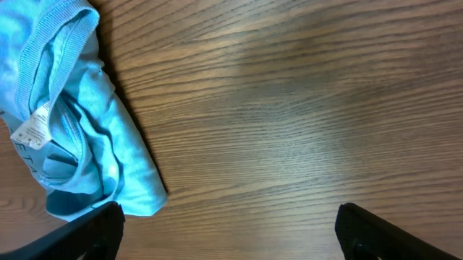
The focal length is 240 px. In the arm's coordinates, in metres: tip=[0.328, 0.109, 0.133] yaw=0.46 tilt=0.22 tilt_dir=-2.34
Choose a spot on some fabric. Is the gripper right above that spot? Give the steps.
Fabric: pixel (92, 167)
Spot straight below the gripper: (262, 95)
Gap right in the image: about -0.165 m
Gap up in the image: about -0.076 m
Image right, in the arm's axes = (cos(yaw), sin(yaw)) = (cos(0.46), sin(0.46)) = (0.896, 0.444)
Image up, in the arm's axes = (-sin(yaw), cos(yaw)) = (-0.444, 0.896)
Move = gap right * image right + gap up * image up = -0.165 * (0.896, 0.444) + (-0.076) * (-0.444, 0.896) = (-0.114, -0.141) m
Target = tip + move = (0.328, 0.109) + (-0.114, -0.141) = (0.214, -0.032) m
Distance to move = sqrt((-0.114)^2 + (-0.141)^2) = 0.181 m
Lined up (within 0.02 m)? 0.181 >= 0.02, so no
